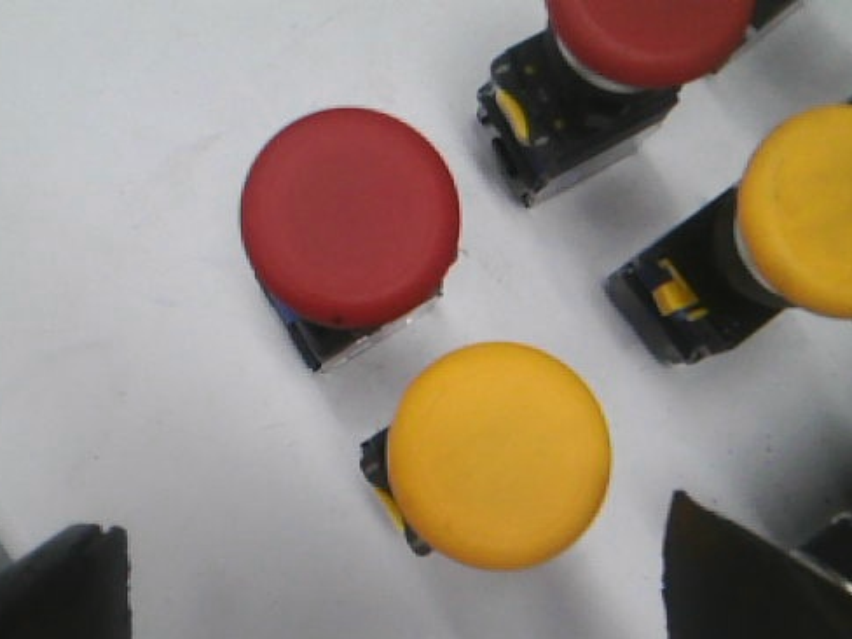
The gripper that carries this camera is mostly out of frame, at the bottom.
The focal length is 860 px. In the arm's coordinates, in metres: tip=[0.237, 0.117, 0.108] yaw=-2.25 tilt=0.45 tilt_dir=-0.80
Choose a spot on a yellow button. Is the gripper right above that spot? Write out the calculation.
Yellow button: at (500, 437)
Spot straight below the gripper: (358, 549)
Gap right in the picture ≈ 0.019 m
Gap up in the picture ≈ 0.027 m
Picture right, in the arm's axes = (cos(yaw), sin(yaw)) = (cos(-2.25), sin(-2.25)) = (-0.628, -0.778)
Picture up, in the arm's axes = (-sin(yaw), cos(yaw)) = (0.778, -0.628)
Move = gap right × picture right + gap up × picture up = 0.019 × (-0.628, -0.778) + 0.027 × (0.778, -0.628) = (0.009, -0.032) m
Target = tip + move = (0.237, 0.117) + (0.009, -0.032) = (0.246, 0.085) m
Distance to move = √(0.009² + (-0.032)²) = 0.033 m
Lined up (within 0.02 m)? 0.033 ≥ 0.02, so no
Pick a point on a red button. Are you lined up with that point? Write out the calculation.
Red button: at (348, 199)
Spot straight below the gripper: (358, 549)
Gap right in the picture ≈ -0.008 m
Gap up in the picture ≈ 0.068 m
Picture right, in the arm's axes = (cos(yaw), sin(yaw)) = (cos(-2.25), sin(-2.25)) = (-0.628, -0.778)
Picture up, in the arm's axes = (-sin(yaw), cos(yaw)) = (0.778, -0.628)
Move = gap right × picture right + gap up × picture up = -0.008 × (-0.628, -0.778) + 0.068 × (0.778, -0.628) = (0.058, -0.036) m
Target = tip + move = (0.237, 0.117) + (0.058, -0.036) = (0.295, 0.081) m
Distance to move = √(0.058² + (-0.036)²) = 0.068 m
Lined up (within 0.02 m)? 0.068 ≥ 0.02, so no
